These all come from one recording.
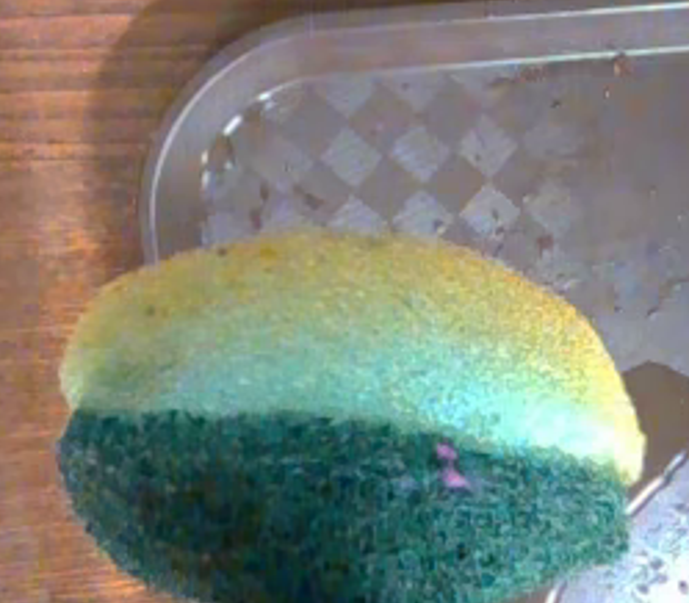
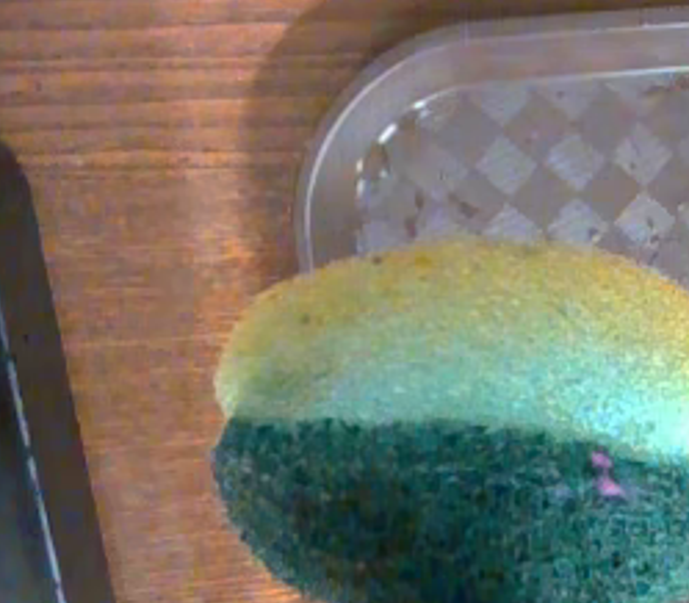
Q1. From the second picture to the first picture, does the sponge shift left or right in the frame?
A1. Left.

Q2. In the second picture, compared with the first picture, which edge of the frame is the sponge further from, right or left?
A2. Left.

